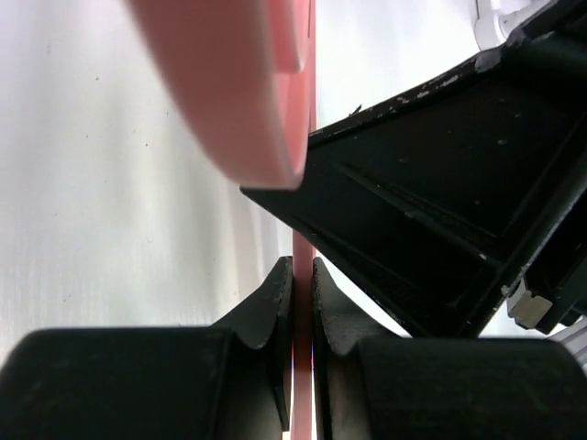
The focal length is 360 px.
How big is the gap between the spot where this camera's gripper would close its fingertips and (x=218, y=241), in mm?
102

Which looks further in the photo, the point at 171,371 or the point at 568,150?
the point at 568,150

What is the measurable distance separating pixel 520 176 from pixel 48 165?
209 mm

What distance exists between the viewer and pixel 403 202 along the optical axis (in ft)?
0.304

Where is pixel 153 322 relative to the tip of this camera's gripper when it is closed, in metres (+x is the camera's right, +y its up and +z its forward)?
(-0.084, -0.039, 0.056)

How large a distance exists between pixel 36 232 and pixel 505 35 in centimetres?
58.8

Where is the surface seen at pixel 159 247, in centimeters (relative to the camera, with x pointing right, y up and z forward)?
(-8.3, -1.6, 21.3)

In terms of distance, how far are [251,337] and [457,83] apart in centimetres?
7.1

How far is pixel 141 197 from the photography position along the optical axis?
8.28 inches

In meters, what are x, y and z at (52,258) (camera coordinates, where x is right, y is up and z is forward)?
(-0.125, -0.019, 0.180)

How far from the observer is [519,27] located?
68 mm

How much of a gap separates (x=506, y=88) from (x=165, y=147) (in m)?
0.194

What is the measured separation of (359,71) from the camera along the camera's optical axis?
0.342m

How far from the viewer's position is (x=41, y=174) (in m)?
0.182

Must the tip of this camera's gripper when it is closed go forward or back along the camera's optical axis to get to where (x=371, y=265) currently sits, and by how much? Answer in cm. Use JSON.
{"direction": "back", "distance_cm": 5.2}

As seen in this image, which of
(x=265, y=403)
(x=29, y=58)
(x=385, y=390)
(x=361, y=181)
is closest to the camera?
(x=385, y=390)

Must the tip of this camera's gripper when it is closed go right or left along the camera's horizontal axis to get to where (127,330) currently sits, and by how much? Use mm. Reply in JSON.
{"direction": "left", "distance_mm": 18}

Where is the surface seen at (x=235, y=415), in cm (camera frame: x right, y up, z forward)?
(-0.8, -2.5, 4.5)

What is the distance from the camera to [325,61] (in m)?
0.316

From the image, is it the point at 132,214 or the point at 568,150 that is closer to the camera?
the point at 568,150

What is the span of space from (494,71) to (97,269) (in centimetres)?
19.9

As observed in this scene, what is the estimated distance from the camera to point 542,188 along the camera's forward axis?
0.252ft

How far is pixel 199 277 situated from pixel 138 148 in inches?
3.40

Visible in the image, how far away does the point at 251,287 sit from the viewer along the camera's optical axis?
0.245 meters

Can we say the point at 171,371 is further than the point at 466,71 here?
No

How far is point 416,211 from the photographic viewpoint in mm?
91

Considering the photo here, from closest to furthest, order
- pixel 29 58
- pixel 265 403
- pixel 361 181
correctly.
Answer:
pixel 265 403 → pixel 361 181 → pixel 29 58
